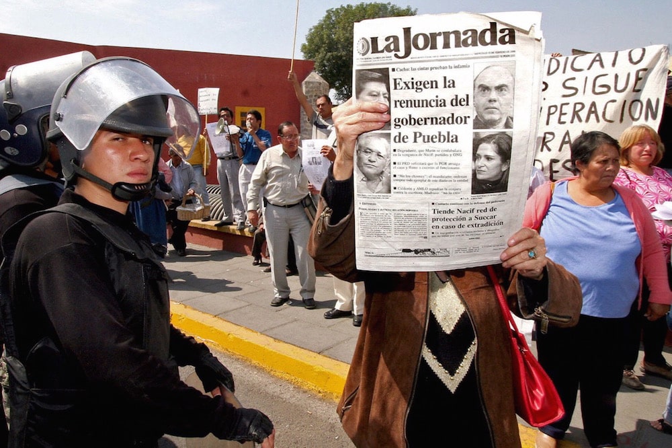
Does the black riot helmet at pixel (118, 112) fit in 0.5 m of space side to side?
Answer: yes
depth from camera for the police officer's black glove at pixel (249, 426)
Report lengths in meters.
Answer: 1.36 m
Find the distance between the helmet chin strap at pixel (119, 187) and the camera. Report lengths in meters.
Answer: 1.40 m
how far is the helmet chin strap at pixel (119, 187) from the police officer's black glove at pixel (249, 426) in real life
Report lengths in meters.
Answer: 0.57 m
